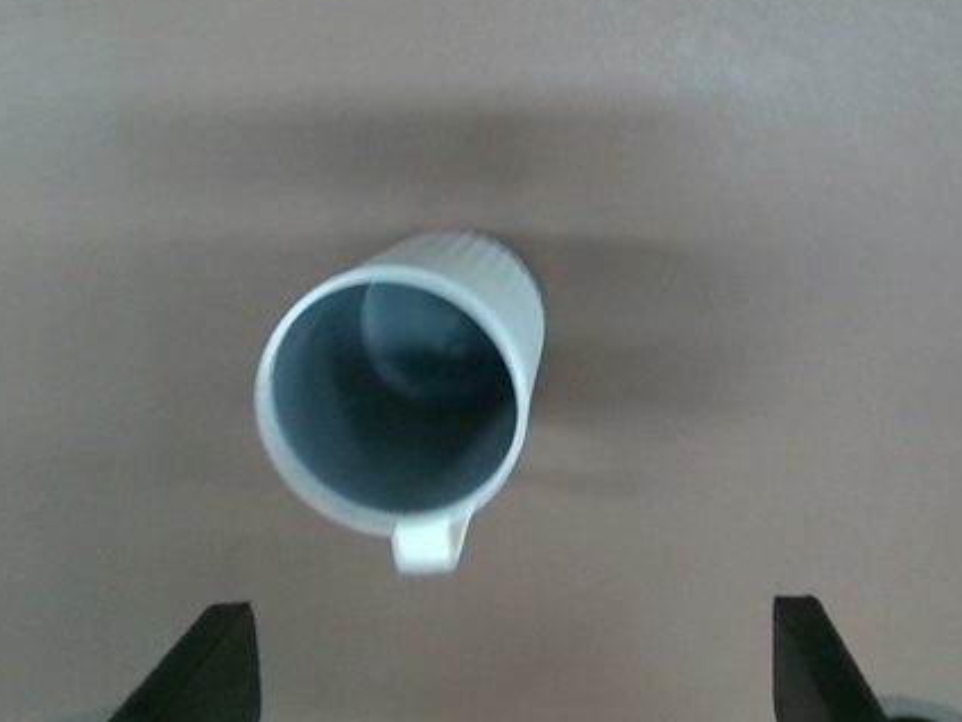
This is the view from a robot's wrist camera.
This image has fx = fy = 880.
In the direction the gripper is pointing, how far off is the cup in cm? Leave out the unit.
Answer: 19.7
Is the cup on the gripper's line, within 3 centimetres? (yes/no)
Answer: No.
